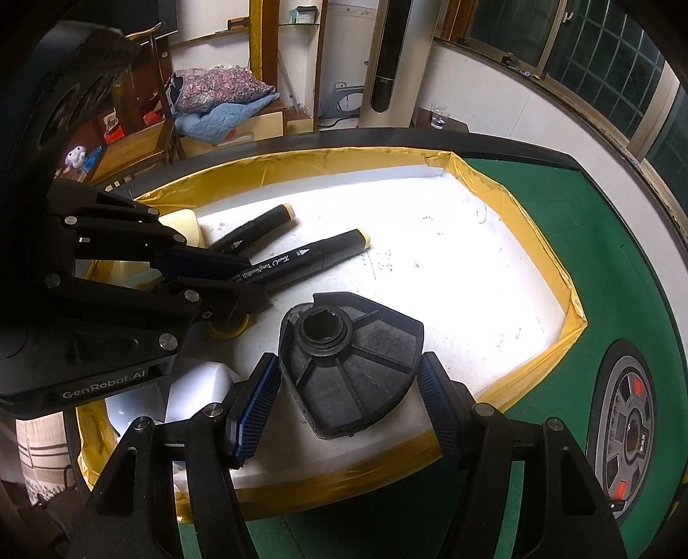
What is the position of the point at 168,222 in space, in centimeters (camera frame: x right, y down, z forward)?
(-10.8, -4.2, 13.2)

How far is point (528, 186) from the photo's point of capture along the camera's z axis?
25.5cm

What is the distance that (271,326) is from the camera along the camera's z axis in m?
0.131

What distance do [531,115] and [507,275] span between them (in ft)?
4.350

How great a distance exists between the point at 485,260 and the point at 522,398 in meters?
0.099

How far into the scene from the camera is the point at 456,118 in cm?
124.7

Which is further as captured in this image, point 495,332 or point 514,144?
point 514,144

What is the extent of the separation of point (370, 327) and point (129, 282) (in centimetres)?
12.8

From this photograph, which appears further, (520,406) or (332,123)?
(332,123)

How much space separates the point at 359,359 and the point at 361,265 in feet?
0.218

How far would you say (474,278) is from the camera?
161 millimetres

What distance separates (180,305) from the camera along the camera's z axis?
9.0 centimetres

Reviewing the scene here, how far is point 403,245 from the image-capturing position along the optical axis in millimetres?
166

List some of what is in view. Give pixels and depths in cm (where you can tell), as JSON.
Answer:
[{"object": "held marker", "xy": [309, 262], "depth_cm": 14.0}, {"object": "round grey dial", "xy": [631, 431]}]

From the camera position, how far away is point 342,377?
4.06 inches

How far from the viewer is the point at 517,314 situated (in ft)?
0.499

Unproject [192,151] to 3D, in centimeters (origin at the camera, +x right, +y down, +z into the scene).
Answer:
(-74.6, -68.5, 100.9)

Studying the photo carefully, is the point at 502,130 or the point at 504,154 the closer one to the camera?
the point at 504,154
